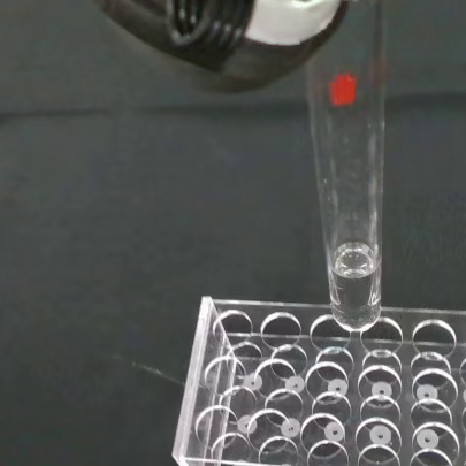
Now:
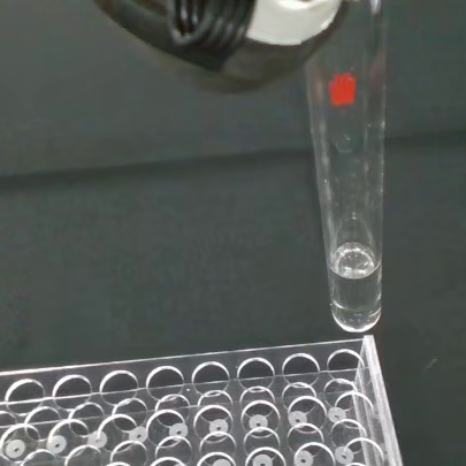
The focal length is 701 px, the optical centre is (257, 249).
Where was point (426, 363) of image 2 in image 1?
out of view
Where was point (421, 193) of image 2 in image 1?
out of view
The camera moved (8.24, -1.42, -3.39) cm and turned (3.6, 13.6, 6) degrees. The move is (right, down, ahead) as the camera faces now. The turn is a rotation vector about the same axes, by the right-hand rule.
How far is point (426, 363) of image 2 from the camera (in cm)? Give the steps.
In image 1: out of view, so can't triangulate
Estimated depth ≈ 45.1 cm
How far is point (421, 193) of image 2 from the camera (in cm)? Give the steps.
In image 1: out of view, so can't triangulate
Estimated depth ≈ 53.6 cm
